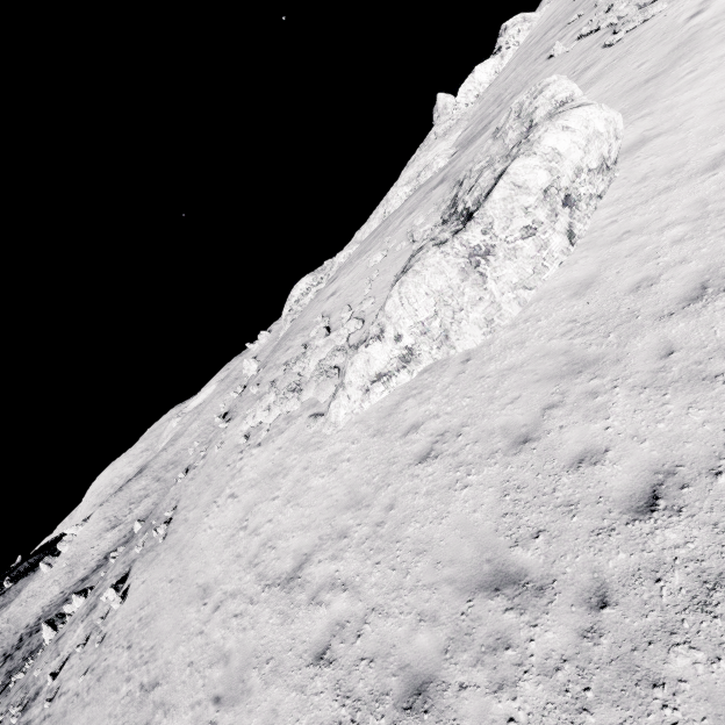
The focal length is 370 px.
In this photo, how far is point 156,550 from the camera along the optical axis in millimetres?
15911

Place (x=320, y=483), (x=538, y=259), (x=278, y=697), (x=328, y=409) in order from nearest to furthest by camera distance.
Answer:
(x=278, y=697) < (x=538, y=259) < (x=320, y=483) < (x=328, y=409)

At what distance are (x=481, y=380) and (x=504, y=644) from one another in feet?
17.2

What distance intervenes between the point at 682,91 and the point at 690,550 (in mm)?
13452

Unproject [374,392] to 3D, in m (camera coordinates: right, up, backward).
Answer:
(0.37, -0.89, -11.13)

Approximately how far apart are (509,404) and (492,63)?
3226 cm

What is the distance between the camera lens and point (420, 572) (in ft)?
20.9

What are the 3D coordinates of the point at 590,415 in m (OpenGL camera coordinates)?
(3.88, -0.90, -6.27)

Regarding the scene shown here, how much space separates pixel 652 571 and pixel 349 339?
12.1m

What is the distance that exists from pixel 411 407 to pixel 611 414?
475 centimetres

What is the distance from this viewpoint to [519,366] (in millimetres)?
8224

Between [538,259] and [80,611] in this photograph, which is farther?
[80,611]

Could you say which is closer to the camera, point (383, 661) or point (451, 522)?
point (383, 661)

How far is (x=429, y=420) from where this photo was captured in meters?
9.09

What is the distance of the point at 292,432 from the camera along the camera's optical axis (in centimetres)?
1360

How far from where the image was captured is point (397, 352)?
35.9 ft

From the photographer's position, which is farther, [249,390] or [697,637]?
[249,390]

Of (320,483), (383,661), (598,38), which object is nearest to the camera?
(383,661)

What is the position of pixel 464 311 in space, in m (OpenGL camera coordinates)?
(2.71, 1.35, -9.89)

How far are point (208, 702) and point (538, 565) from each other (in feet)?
24.3

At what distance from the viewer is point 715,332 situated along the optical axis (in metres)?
5.82

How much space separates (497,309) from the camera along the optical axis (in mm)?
9593

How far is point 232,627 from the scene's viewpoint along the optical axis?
28.8ft
